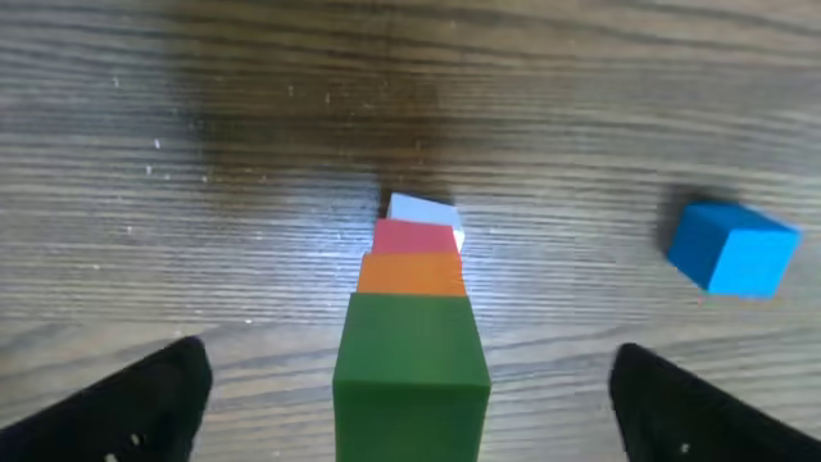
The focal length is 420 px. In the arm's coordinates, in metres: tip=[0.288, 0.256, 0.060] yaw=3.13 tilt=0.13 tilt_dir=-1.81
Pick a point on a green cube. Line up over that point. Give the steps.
Green cube: at (412, 377)
Spot straight below the gripper: (409, 364)
Error right in the image ≈ 0.000 m
Error up in the image ≈ 0.016 m (as if seen from straight overhead; perspective puts the point's pixel below the landing spot)
Image right, in the arm's axes = (cos(yaw), sin(yaw)) = (cos(3.13), sin(3.13)) = (-1.000, 0.012)
Image up, in the arm's axes = (-sin(yaw), cos(yaw)) = (-0.012, -1.000)
Move = error right × image right + error up × image up = 0.000 × (-1.000, 0.012) + 0.016 × (-0.012, -1.000) = (0.000, -0.016) m
Target = tip + move = (0.288, 0.256) + (0.000, -0.016) = (0.288, 0.240) m
Length of the move = √(0.000² + (-0.016)²) = 0.016 m
Lined up to begin with (within 0.02 m)? 0.016 < 0.02, so yes
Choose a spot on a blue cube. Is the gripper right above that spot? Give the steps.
Blue cube: at (734, 245)
Spot straight below the gripper: (409, 364)
Error right in the image ≈ 0.115 m
Error up in the image ≈ 0.009 m
Image right, in the arm's axes = (cos(yaw), sin(yaw)) = (cos(3.13), sin(3.13)) = (-1.000, 0.012)
Image up, in the arm's axes = (-sin(yaw), cos(yaw)) = (-0.012, -1.000)
Move = error right × image right + error up × image up = 0.115 × (-1.000, 0.012) + 0.009 × (-0.012, -1.000) = (-0.115, -0.008) m
Target = tip + move = (0.288, 0.256) + (-0.115, -0.008) = (0.173, 0.248) m
Length of the move = √((-0.115)² + (-0.008)²) = 0.115 m
Lined up (within 0.02 m)? 0.115 ≥ 0.02, so no
